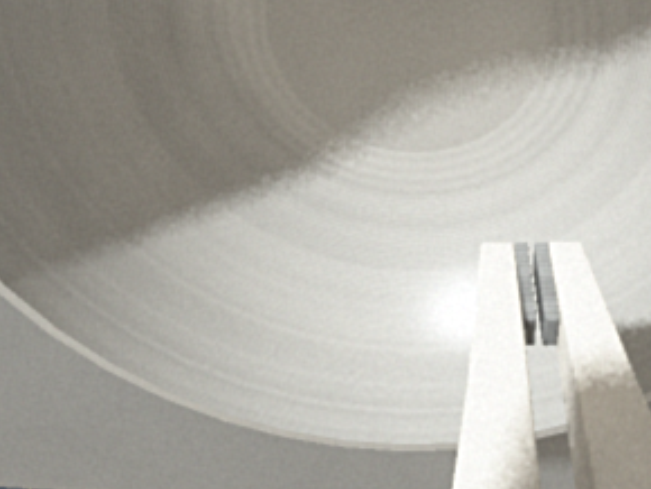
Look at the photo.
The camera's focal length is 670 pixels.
What depth does the camera see the spot at [360, 326] at?
(A) 0.907 meters (B) 0.192 meters (C) 0.417 meters
B
What depth does the camera see the spot at [306, 427] at?
(A) 0.105 meters (B) 0.307 meters (C) 0.180 meters (D) 0.525 meters
C
What depth does the camera see the spot at [151, 173] at?
(A) 0.178 meters (B) 0.480 meters (C) 0.109 meters (D) 0.292 meters
A
What depth does the camera see the spot at [37, 144] at?
(A) 0.159 meters (B) 0.335 meters (C) 0.705 meters (D) 0.076 meters
A
What depth does the camera see the spot at [131, 200] at?
(A) 0.096 meters (B) 0.603 meters (C) 0.326 meters (D) 0.177 meters
D
What depth does the camera see the spot at [414, 292] at?
(A) 0.373 meters (B) 0.050 meters (C) 0.191 meters (D) 0.098 meters
C
